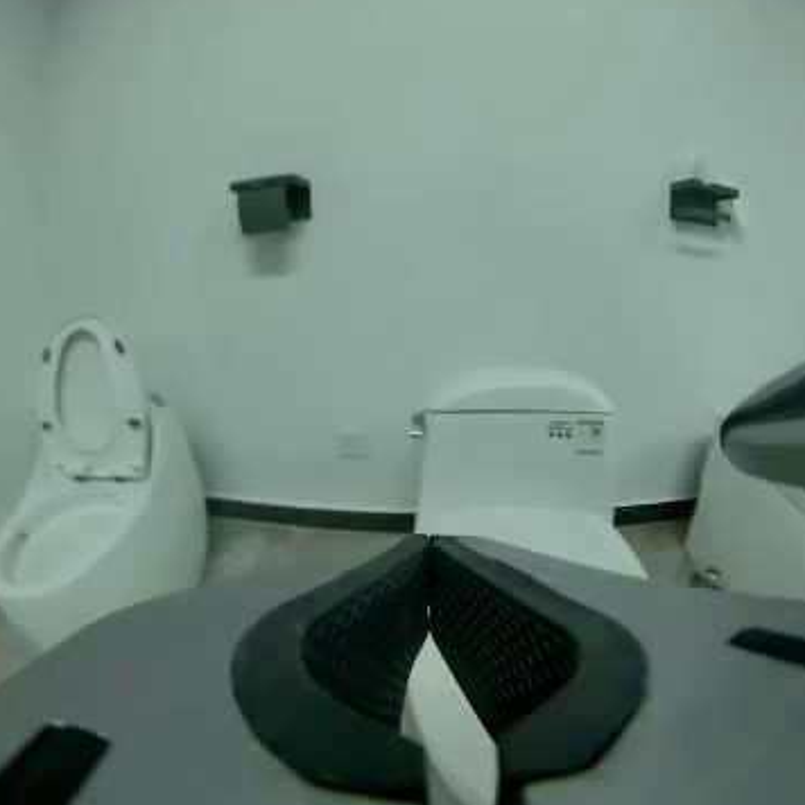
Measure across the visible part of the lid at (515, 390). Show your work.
Real size ~ 32.5 cm
Edges: (437, 390), (600, 390)
Apparent size = 600 - 437 = 163 px
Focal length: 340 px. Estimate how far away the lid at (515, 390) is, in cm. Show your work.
Depth = focal length * real size / apparent size = 340 * 32.5 / 163 = 67.8 cm
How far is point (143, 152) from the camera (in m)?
0.753
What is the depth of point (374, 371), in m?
0.955
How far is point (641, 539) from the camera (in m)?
1.055
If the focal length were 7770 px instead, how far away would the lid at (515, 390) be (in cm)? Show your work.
Depth = focal length * real size / apparent size = 7770 * 32.5 / 163 = 1549.2 cm
